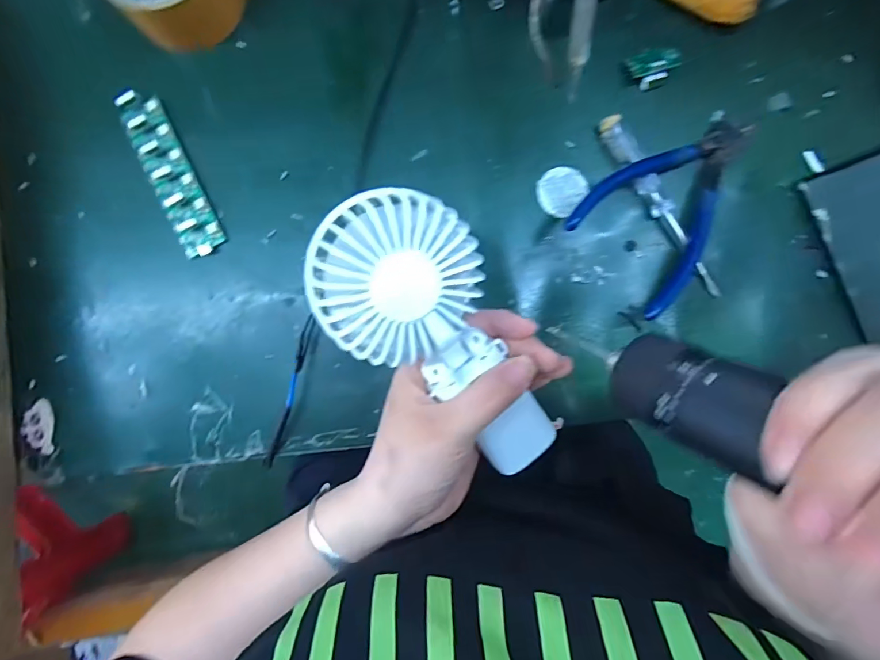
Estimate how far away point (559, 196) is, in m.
0.316
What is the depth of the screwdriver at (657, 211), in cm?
31.1
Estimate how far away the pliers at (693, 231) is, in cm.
30.8
